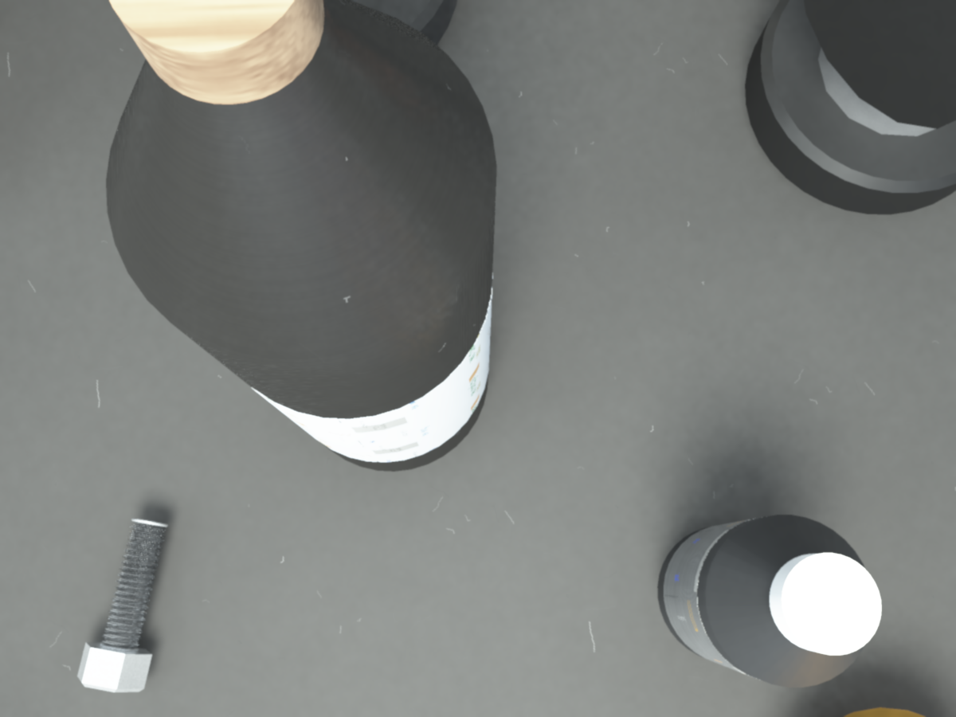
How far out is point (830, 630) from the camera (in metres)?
0.292

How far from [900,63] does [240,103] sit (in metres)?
0.292

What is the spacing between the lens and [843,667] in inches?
12.81

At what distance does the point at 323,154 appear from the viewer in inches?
6.71

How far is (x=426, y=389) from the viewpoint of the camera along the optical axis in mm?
280

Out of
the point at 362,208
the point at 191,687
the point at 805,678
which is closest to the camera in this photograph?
the point at 362,208

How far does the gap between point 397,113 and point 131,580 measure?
0.297 metres

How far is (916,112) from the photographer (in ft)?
1.207

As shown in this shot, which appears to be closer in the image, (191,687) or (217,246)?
(217,246)

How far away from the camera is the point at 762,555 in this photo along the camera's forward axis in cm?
32.1

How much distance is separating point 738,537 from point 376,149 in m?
0.216

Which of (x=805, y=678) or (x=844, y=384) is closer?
(x=805, y=678)

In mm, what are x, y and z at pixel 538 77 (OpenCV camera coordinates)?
(30, -138, 477)

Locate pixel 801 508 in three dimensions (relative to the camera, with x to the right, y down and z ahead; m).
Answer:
(0.144, 0.067, 0.432)

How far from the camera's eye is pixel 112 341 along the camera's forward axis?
0.449 metres

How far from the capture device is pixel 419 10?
0.446 metres

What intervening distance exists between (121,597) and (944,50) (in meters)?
0.382
